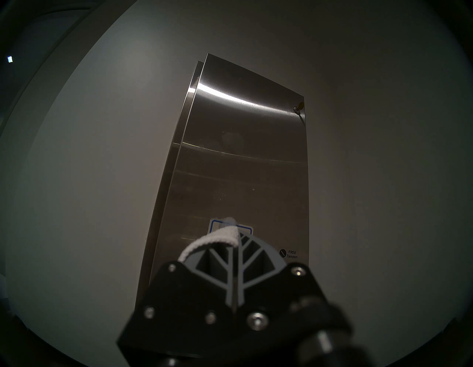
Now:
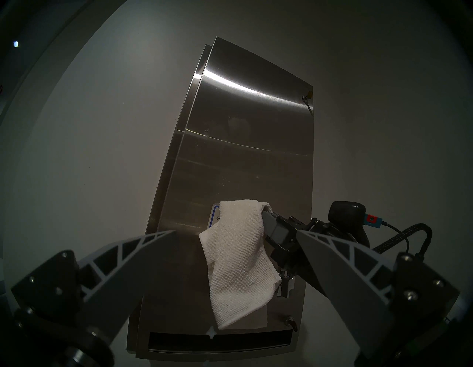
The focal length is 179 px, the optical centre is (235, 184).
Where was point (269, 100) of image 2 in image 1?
[262, 110]
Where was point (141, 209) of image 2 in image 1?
[140, 223]
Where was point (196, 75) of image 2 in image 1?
[190, 89]
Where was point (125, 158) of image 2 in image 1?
[122, 173]
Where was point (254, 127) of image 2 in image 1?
[248, 138]
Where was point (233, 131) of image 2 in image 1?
[228, 143]
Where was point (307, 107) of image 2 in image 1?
[299, 116]
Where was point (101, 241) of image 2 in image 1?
[100, 256]
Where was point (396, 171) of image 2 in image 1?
[390, 174]
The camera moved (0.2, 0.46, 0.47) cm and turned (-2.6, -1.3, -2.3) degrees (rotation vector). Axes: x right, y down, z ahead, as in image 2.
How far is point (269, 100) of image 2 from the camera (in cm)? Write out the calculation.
Same point in image 1: (262, 110)
Lens distortion: small
Without the rotation = (262, 110) rotated by (2.6, 1.3, 2.3) degrees = (270, 101)
Parallax in x = 270 - 269 = 1 px, too small to triangulate
Depth by eye: about 41.3 cm
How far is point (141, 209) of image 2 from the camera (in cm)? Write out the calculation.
Same point in image 1: (140, 223)
Lens distortion: small
Without the rotation = (140, 223) rotated by (2.6, 1.3, 2.3) degrees = (145, 210)
Parallax in x = 145 - 141 = 4 px, too small to triangulate
Depth by eye: about 31.1 cm
